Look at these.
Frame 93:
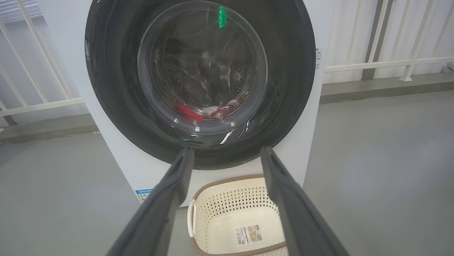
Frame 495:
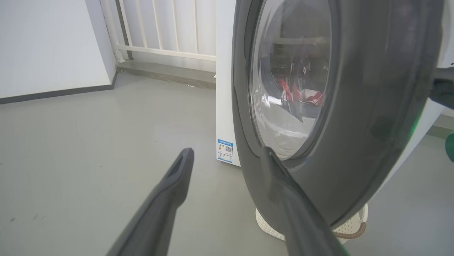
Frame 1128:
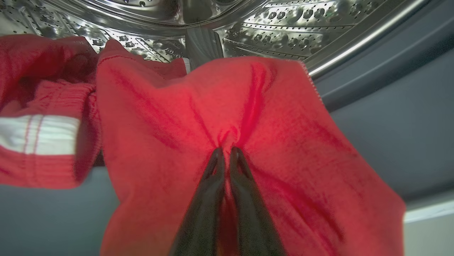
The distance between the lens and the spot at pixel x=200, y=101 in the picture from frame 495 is 119 centimetres.
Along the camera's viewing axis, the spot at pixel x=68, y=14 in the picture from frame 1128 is 25 centimetres out.
